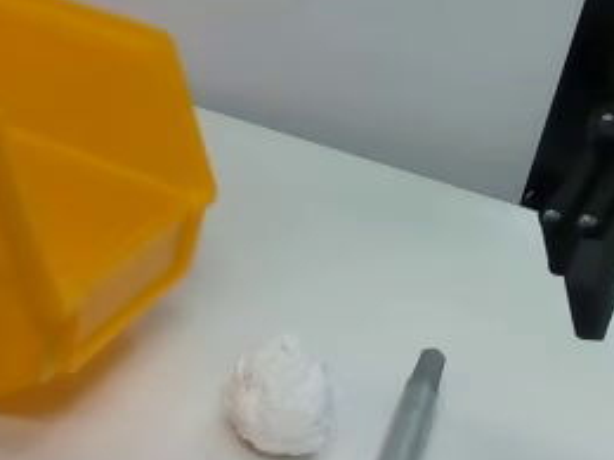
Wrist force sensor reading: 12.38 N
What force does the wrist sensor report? The wrist sensor reports 12.38 N.
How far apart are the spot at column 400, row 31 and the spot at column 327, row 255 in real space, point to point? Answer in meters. That's roughly 0.210 metres.
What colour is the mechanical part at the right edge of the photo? It is black.
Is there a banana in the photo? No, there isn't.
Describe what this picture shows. A white surface holds an orange-yellow container, a crumpled white ball and a grey stick-like object with a narrower tip, with a black mechanical part at the right edge.
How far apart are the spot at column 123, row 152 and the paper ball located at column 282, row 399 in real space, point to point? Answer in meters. I get 0.133 metres.
